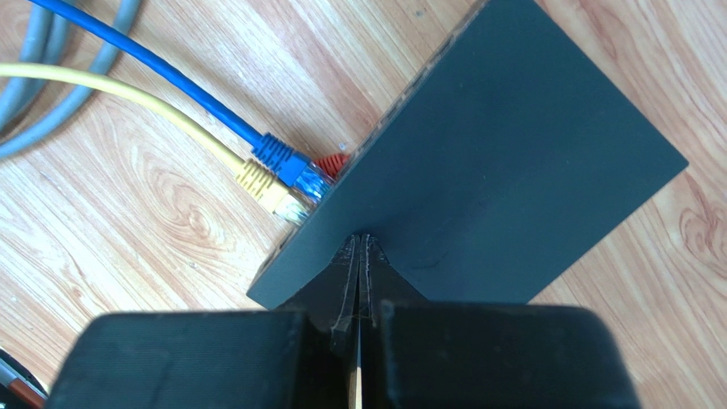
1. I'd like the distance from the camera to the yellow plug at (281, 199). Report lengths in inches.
6.1 inches
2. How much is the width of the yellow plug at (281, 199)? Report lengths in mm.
14 millimeters
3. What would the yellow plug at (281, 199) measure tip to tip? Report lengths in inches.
1.4 inches
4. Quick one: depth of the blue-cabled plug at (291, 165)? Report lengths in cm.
15.3 centimeters
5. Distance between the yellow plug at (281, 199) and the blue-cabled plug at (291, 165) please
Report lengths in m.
0.015 meters
